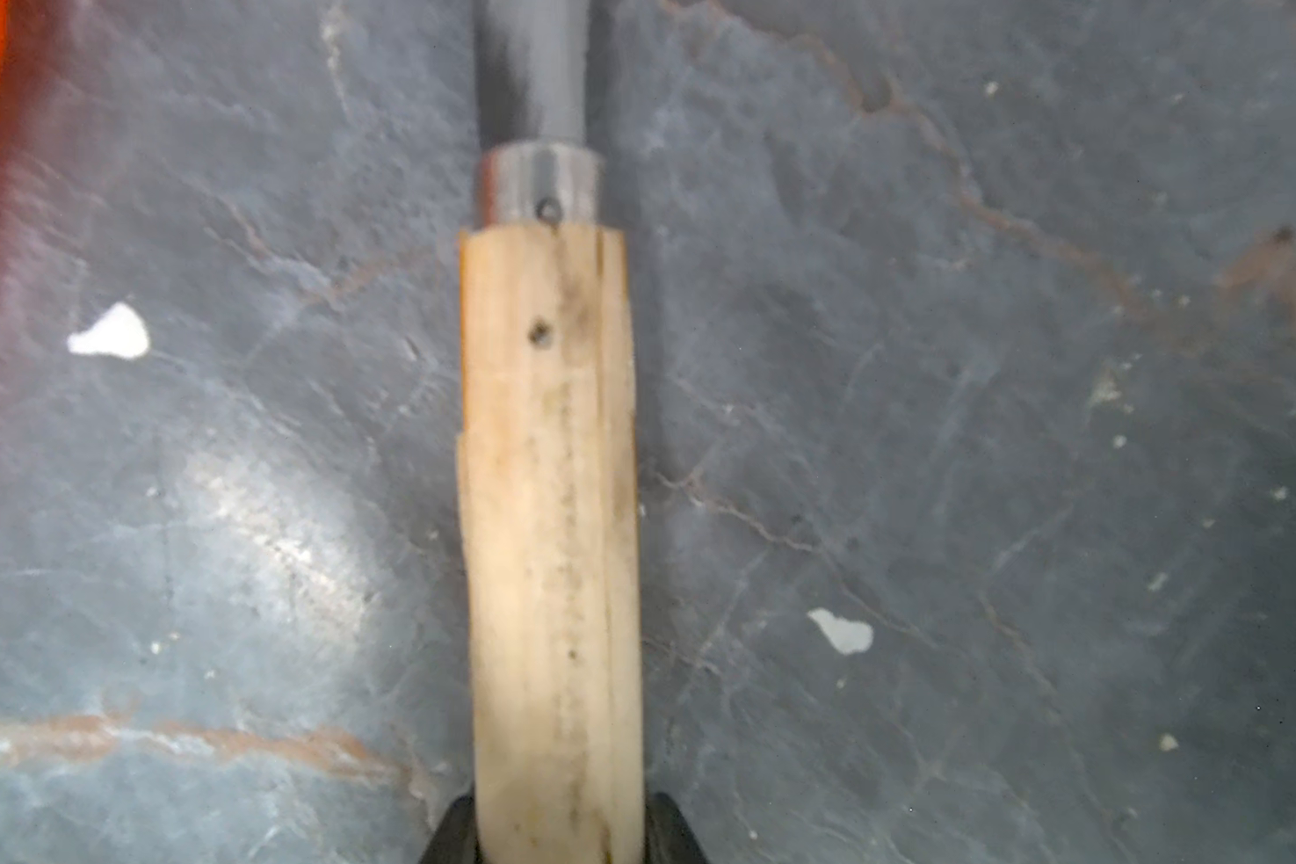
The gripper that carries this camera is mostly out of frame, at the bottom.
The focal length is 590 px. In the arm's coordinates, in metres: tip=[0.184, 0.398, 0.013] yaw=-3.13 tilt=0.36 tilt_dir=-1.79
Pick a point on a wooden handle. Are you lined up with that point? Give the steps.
Wooden handle: at (546, 780)
Spot straight below the gripper: (567, 828)
Error right in the picture ≈ -0.005 m
Error up in the picture ≈ 0.019 m
Picture right, in the arm's axes = (cos(yaw), sin(yaw)) = (cos(-3.13), sin(-3.13)) = (-1.000, -0.012)
Picture up, in the arm's axes = (-sin(yaw), cos(yaw)) = (0.012, -1.000)
Move = error right × picture right + error up × picture up = -0.005 × (-1.000, -0.012) + 0.019 × (0.012, -1.000) = (0.005, -0.019) m
Goal = tip + move = (0.184, 0.398) + (0.005, -0.019) = (0.189, 0.379) m
Distance to move = √(0.005² + (-0.019)²) = 0.01965 m
Lined up (within 0.02 m)? 0.01965 < 0.02, so yes
